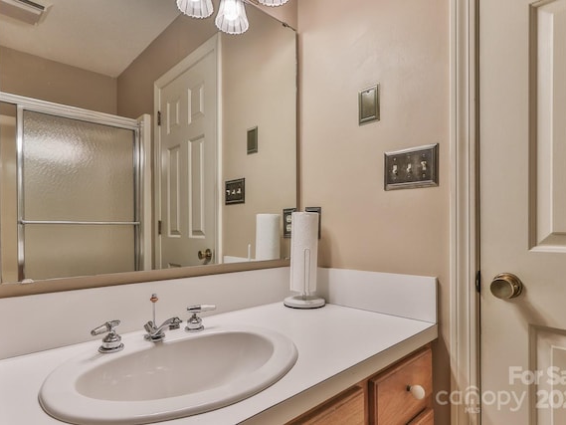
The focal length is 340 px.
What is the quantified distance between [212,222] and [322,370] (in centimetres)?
66

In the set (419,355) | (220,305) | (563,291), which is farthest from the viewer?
(220,305)

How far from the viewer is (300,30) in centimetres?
141

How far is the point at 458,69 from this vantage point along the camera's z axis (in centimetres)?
92

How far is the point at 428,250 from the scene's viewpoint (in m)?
0.99

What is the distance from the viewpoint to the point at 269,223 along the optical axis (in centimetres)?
132

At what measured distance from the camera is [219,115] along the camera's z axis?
121 cm

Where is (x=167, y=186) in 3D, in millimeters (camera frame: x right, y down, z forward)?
(-349, -78, 1053)

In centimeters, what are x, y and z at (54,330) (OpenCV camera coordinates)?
(-54, 28, 82)

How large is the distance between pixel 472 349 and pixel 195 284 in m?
0.81

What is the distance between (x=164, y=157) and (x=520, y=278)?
3.36ft

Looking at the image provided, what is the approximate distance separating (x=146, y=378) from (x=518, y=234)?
0.96 metres

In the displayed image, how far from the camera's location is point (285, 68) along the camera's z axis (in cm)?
138

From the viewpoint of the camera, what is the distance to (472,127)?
91 cm

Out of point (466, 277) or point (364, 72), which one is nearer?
point (466, 277)

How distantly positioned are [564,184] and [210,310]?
3.05 feet

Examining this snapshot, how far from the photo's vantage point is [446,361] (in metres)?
0.95

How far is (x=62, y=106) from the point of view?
34.7 inches

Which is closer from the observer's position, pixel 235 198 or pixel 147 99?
pixel 147 99

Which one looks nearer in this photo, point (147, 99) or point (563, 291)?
point (563, 291)

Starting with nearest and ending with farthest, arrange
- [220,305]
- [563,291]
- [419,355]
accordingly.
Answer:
[563,291] < [419,355] < [220,305]

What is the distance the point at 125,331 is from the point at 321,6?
131 centimetres

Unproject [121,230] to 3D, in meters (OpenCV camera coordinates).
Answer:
(-0.45, 0.05, 0.97)
